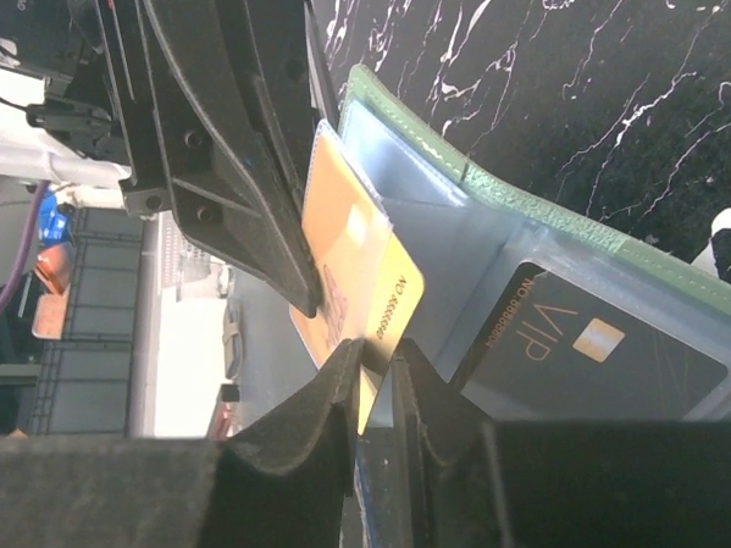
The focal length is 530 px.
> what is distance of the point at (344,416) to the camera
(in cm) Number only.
9.3
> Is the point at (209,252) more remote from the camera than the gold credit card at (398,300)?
yes
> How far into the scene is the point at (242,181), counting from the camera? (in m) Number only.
0.181
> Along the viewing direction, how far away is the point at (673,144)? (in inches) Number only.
6.6
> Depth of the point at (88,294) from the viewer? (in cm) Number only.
252.7
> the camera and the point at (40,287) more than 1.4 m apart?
yes
